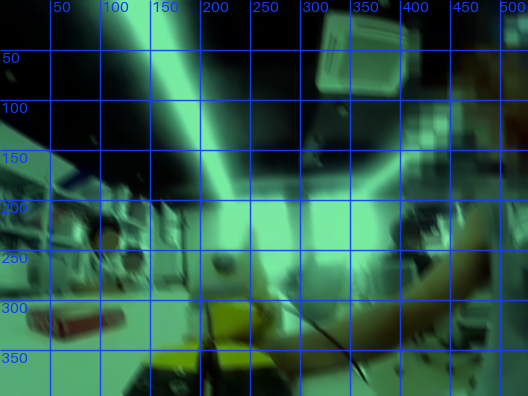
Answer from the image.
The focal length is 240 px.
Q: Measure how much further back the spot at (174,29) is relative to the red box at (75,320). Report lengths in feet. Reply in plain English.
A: The gap is 4.2 ft.
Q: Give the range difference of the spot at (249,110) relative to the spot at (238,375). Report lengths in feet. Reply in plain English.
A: Something like 9.5 ft.
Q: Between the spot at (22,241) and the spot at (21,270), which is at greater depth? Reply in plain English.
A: Looks like the spot at (22,241).
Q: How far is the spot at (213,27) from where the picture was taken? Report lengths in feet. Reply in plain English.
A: Somewhere near 5.6 ft.
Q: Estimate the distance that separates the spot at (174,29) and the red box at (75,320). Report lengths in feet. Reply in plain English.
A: It's about 7.2 ft.
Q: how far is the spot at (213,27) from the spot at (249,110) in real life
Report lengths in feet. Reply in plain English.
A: Somewhere around 4.4 ft.
